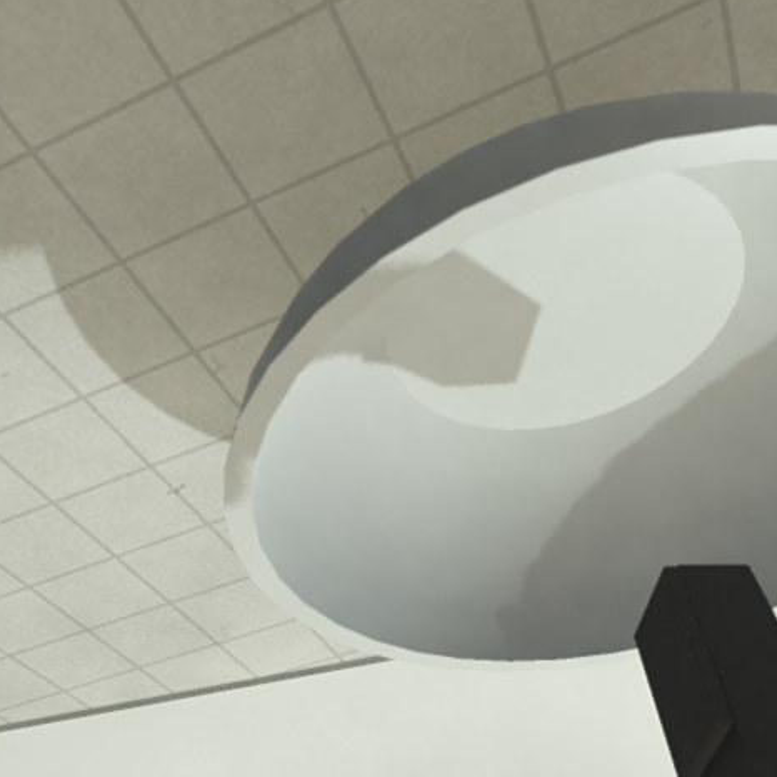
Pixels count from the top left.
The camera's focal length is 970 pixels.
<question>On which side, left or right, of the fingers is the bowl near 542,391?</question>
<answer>right</answer>
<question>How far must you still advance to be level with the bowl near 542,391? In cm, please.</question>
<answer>3.1</answer>
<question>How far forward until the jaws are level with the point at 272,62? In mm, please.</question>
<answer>28</answer>
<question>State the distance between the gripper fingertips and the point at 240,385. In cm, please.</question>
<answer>3.3</answer>
